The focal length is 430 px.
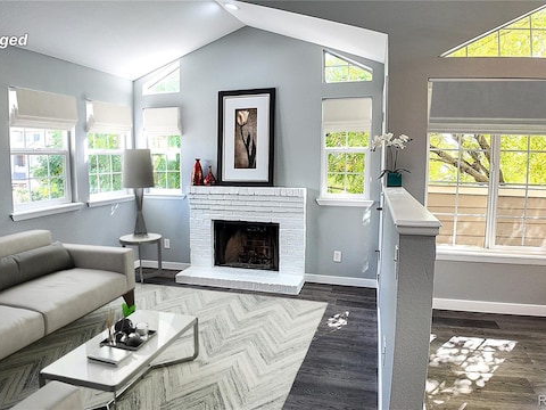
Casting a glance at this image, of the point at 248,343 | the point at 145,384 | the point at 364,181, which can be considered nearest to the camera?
the point at 145,384

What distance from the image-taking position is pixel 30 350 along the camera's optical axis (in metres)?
3.19

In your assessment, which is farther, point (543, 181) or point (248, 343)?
point (543, 181)

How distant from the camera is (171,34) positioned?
4533mm

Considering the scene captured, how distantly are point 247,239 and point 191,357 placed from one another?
225 centimetres

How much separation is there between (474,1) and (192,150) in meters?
3.33

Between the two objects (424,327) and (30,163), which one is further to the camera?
(30,163)

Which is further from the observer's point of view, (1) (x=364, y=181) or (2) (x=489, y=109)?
(1) (x=364, y=181)

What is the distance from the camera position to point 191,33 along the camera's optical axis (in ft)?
15.4

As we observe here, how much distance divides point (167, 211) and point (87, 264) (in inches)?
70.5

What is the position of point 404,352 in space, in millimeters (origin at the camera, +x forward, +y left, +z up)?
(1708, -512, -577)

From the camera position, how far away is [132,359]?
7.76ft

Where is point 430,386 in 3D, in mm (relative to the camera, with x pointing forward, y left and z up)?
(2833, -1014, -1173)

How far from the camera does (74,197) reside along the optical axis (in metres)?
4.51

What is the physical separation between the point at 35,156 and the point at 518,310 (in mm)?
4840

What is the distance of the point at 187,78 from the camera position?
17.3 ft

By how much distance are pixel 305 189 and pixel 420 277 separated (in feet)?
10.8

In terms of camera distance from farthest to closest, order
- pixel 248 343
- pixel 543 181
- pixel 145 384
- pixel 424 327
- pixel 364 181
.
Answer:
1. pixel 364 181
2. pixel 543 181
3. pixel 248 343
4. pixel 145 384
5. pixel 424 327

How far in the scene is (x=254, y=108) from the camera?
199 inches

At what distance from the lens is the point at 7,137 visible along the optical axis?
3.65m

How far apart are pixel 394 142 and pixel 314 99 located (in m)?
1.50

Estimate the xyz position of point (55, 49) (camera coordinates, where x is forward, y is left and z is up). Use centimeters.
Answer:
(396, 208, 148)

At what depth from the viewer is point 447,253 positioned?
4176 millimetres
